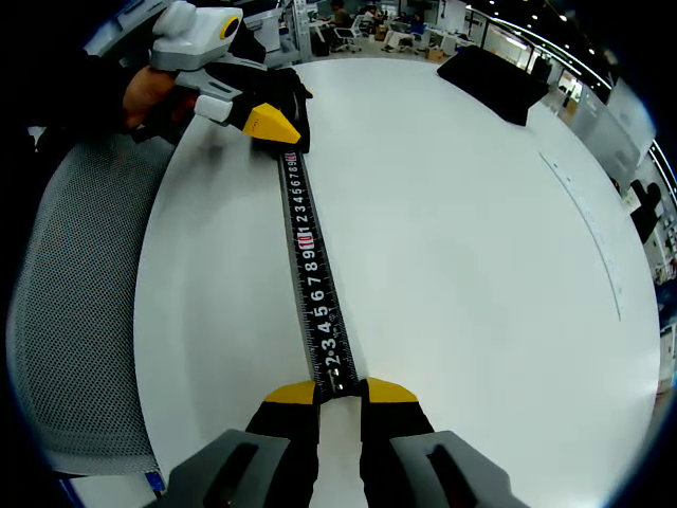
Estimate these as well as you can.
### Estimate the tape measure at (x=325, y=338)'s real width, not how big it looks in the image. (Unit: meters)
About 0.024 meters.

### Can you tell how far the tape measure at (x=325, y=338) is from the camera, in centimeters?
About 11.8 centimeters.

